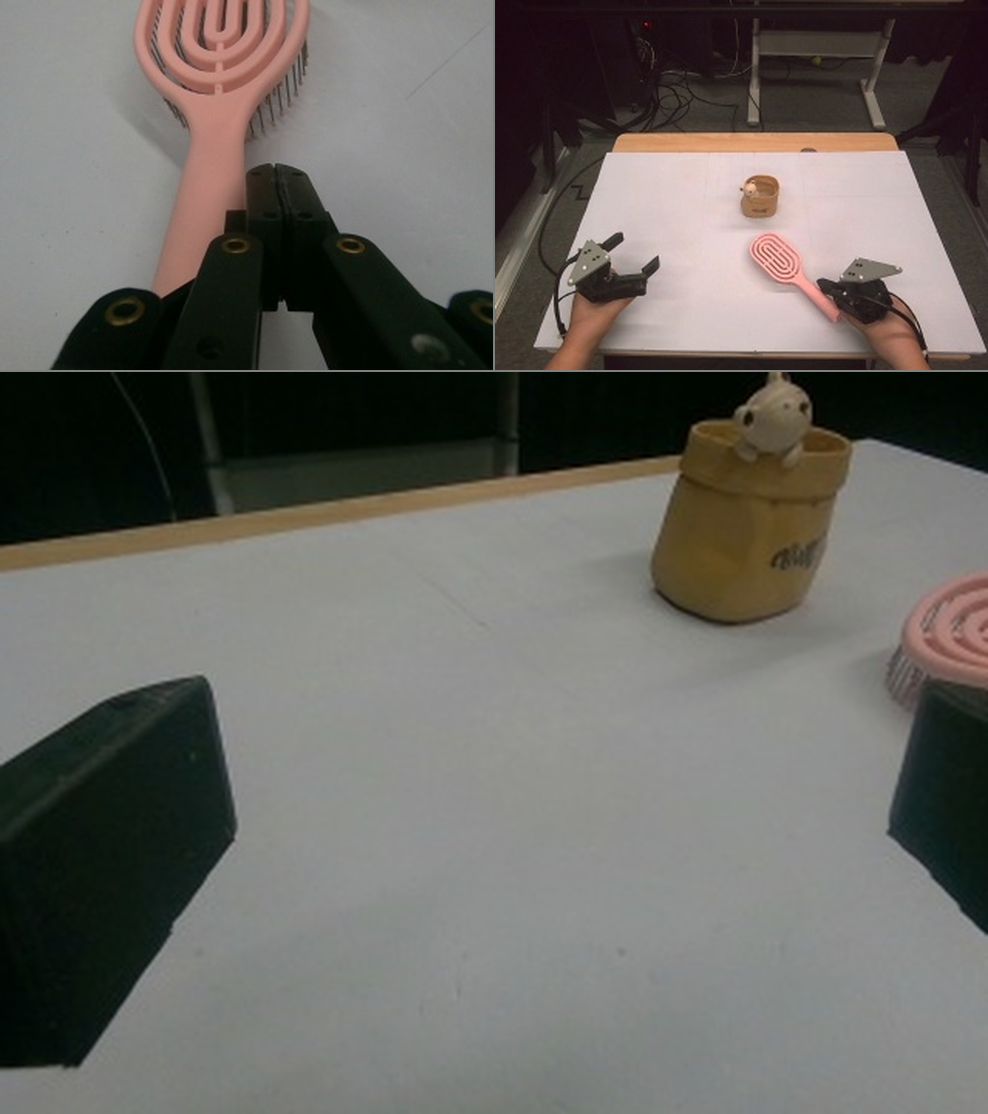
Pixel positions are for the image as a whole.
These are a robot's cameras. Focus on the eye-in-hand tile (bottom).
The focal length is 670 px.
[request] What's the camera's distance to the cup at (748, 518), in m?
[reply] 0.286
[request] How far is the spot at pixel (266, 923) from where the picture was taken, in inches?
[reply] 6.9
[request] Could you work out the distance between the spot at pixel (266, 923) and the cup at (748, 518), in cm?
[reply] 24.8
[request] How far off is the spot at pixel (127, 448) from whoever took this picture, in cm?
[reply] 142.1
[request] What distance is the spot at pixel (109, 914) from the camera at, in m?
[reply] 0.066
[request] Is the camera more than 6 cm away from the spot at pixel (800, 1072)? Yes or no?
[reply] yes
